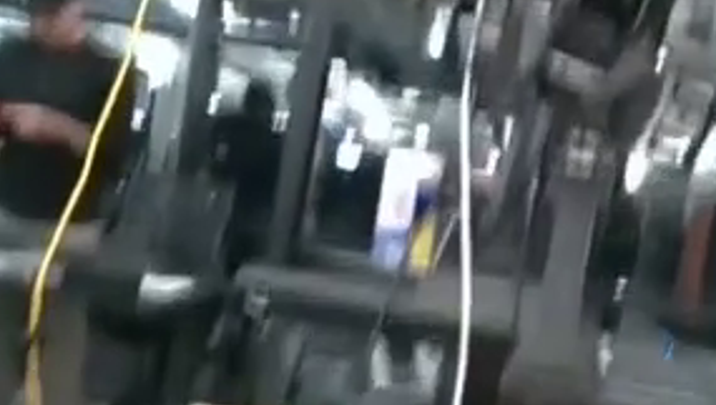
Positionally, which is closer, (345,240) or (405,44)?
(405,44)

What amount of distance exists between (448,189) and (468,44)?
923 mm

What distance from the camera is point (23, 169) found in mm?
2883

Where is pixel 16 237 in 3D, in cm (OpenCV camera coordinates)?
(-94.5, 10.6, 244.4)

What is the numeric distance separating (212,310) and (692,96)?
1947 mm

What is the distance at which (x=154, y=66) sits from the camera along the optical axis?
364.0 cm

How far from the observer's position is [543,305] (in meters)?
0.766

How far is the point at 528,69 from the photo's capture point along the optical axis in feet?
1.663

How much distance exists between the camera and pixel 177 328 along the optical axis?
7.568ft

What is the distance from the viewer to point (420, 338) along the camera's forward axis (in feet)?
3.620

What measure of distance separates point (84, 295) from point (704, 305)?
8.467ft

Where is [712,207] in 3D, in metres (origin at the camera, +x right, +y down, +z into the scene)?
(1.570, 0.015, 3.436)

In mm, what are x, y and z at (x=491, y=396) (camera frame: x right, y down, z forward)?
(177, 256, 1050)

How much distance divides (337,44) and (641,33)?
789mm

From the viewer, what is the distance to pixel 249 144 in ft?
11.650

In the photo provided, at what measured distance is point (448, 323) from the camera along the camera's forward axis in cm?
109.5

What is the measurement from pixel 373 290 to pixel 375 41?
387 millimetres

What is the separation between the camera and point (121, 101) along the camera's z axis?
292.7cm

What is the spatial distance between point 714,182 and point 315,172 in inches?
107.56
